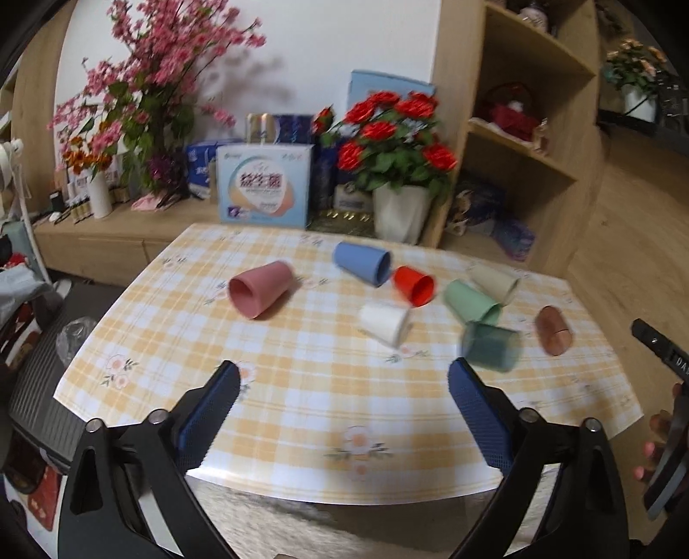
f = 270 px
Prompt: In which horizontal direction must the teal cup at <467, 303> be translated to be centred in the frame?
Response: left

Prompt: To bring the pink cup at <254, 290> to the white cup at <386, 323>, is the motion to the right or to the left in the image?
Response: right

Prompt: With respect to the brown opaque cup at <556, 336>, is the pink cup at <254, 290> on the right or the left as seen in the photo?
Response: left

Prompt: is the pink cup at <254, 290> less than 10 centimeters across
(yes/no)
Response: yes

